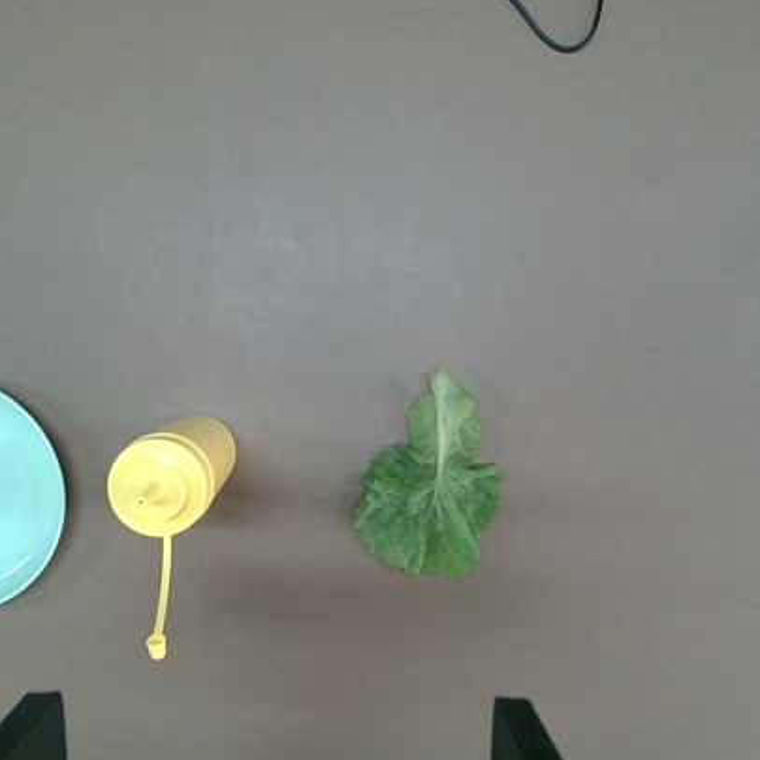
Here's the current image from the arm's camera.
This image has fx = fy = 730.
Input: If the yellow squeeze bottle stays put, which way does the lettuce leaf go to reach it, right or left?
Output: Left.
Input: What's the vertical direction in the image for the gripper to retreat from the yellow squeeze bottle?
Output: Down.
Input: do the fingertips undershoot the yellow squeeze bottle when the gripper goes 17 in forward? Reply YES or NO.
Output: NO.
